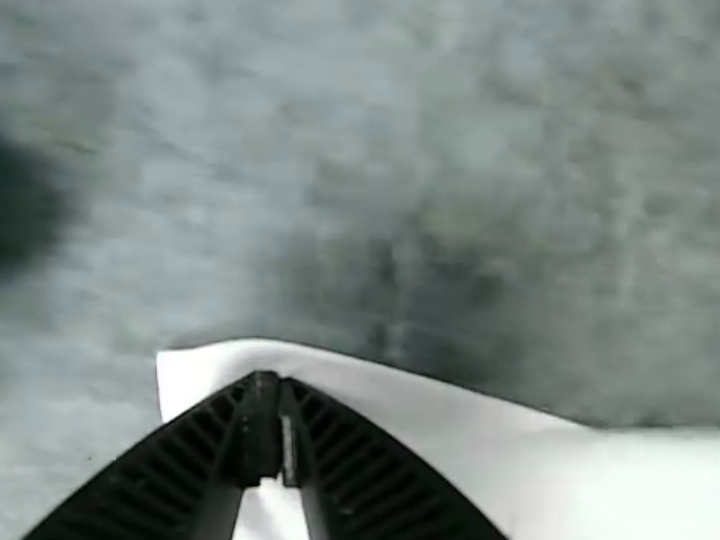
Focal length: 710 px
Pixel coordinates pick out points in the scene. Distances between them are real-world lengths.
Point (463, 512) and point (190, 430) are forty-three millimetres apart.
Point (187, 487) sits ninety-seven millimetres from the camera.
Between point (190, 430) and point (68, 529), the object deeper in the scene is point (190, 430).
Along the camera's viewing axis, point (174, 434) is one hundred eight millimetres out.
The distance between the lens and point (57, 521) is eighty-nine millimetres.
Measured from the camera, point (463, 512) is ninety-four millimetres away.
